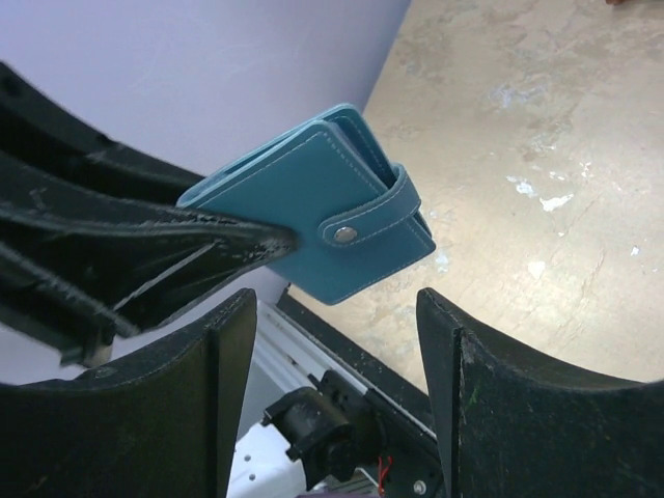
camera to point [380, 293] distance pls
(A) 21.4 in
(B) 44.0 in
A
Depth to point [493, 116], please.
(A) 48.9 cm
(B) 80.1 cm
A
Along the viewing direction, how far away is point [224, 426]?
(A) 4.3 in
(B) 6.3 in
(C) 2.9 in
A
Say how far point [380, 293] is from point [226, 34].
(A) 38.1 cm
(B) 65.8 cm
A
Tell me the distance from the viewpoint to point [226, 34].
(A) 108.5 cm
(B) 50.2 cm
B
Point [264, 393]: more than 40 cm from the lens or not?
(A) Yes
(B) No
A
